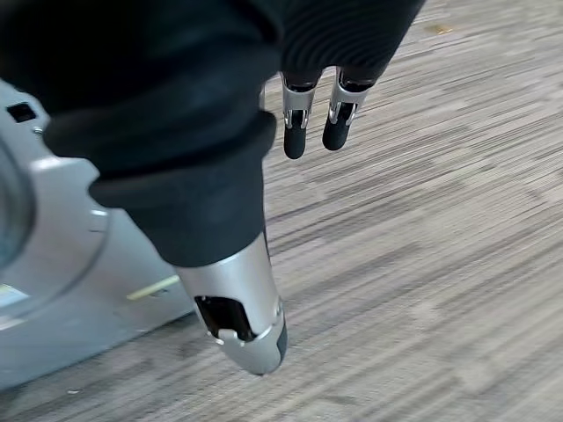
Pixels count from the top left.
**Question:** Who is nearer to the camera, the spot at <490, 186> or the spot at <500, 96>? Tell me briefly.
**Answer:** The spot at <490, 186>, I think.

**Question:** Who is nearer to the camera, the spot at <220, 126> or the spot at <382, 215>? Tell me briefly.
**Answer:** The spot at <220, 126>, I think.

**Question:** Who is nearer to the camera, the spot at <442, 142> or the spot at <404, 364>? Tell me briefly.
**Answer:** The spot at <404, 364>, I think.

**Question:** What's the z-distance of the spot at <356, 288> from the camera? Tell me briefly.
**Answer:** About 60 centimetres.

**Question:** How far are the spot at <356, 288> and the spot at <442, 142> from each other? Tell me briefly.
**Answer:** Close to 63 centimetres.

